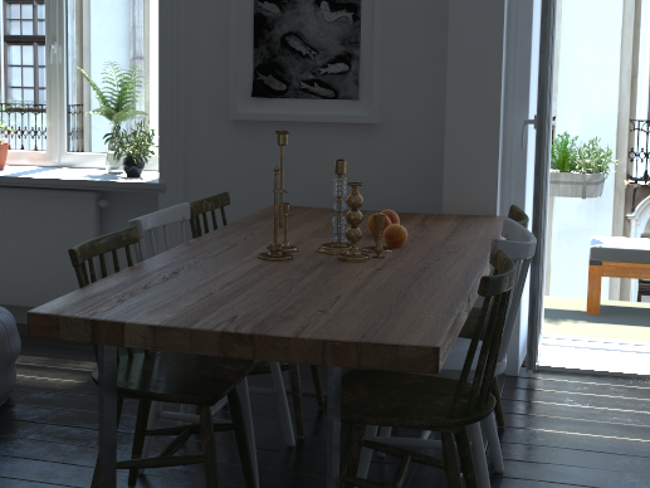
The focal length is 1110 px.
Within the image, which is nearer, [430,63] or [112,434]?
[112,434]

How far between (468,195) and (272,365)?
128 centimetres

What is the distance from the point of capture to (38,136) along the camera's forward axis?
579cm

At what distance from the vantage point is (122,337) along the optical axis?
2.65 m

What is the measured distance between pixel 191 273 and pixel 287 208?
54cm

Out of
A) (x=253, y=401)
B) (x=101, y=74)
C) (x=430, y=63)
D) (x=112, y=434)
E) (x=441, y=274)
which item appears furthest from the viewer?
(x=101, y=74)

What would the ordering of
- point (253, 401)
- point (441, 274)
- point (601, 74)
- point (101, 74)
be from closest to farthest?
point (441, 274) → point (253, 401) → point (101, 74) → point (601, 74)

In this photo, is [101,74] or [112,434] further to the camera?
[101,74]

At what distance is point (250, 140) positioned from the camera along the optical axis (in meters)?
5.02

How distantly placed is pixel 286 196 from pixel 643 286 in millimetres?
8822

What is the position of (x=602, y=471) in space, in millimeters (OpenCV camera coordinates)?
(916, 749, 3776)

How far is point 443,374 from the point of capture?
10.9 feet

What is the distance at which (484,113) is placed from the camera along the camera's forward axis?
180 inches

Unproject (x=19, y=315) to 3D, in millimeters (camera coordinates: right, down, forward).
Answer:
(-1554, 362, 5561)

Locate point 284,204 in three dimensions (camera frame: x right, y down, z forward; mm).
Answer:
(-134, -132, 3665)

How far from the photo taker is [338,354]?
2.53 metres

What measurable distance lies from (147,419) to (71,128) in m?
2.72

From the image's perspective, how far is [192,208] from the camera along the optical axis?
13.2 feet

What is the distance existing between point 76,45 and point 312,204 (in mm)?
1646

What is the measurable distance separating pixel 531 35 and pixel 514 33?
0.22 ft

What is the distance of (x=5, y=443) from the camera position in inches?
151

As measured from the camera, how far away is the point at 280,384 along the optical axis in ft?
12.6

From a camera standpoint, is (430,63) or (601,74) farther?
(601,74)
